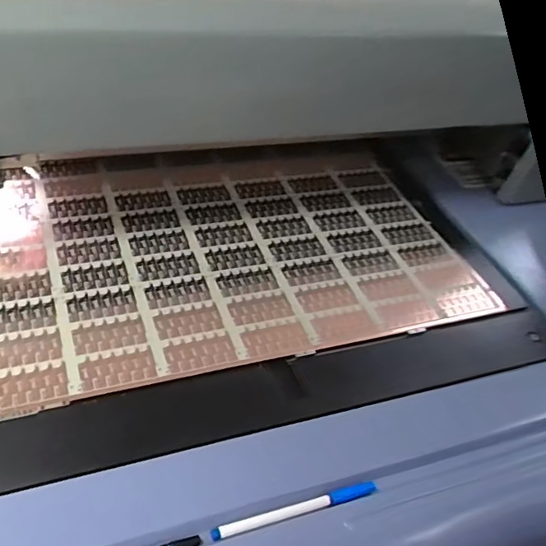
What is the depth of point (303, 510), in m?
0.464
